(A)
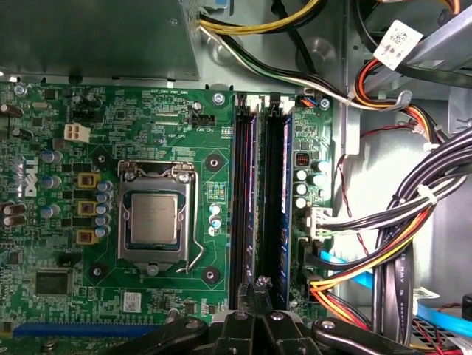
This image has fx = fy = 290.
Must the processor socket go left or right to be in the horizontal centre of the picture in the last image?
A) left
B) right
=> B)
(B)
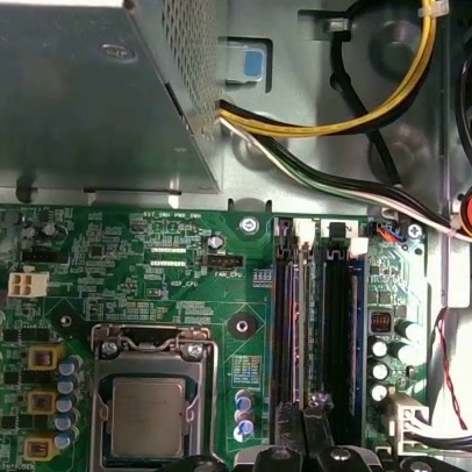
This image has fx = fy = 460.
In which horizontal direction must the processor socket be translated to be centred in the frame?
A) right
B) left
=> A)
